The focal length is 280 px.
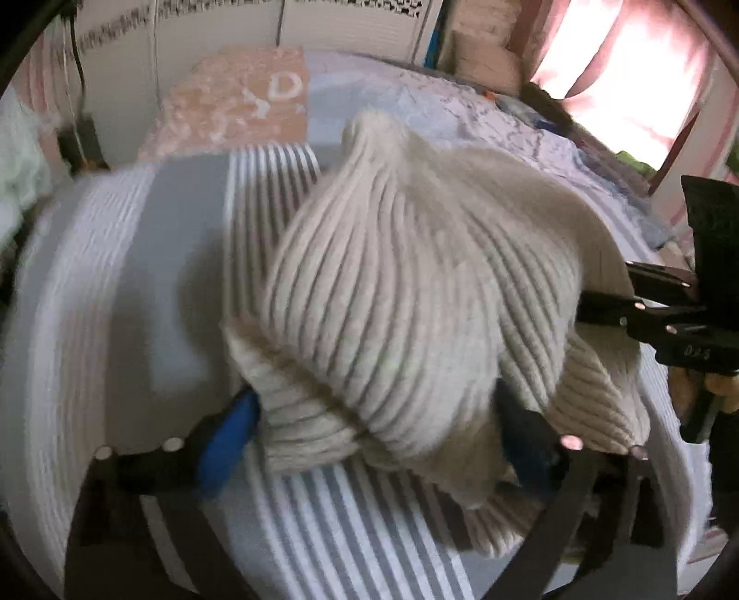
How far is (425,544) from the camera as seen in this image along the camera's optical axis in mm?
99

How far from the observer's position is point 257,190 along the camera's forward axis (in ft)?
0.68

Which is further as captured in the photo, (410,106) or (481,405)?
(410,106)

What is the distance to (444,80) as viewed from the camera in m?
1.48

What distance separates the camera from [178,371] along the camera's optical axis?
12.1cm

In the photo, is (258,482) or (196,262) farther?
(196,262)

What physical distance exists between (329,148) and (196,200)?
0.15 metres

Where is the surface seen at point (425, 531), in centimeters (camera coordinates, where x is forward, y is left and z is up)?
(10.3, -2.7, -11.0)

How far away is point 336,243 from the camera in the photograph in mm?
90

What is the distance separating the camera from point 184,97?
2.185 ft

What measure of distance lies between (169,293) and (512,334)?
186mm

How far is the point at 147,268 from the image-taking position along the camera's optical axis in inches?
5.82

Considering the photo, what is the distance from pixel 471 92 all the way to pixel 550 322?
6.963 ft

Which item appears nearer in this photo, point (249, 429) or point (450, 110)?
point (249, 429)

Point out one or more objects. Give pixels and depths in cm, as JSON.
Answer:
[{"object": "bed", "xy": [175, 239], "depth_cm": 16.6}, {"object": "cream ribbed knit", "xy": [407, 300], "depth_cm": 8.6}]

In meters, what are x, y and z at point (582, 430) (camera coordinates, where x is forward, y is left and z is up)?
(0.088, -0.092, -0.055)

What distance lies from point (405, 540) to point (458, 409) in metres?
0.08

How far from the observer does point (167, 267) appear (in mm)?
153
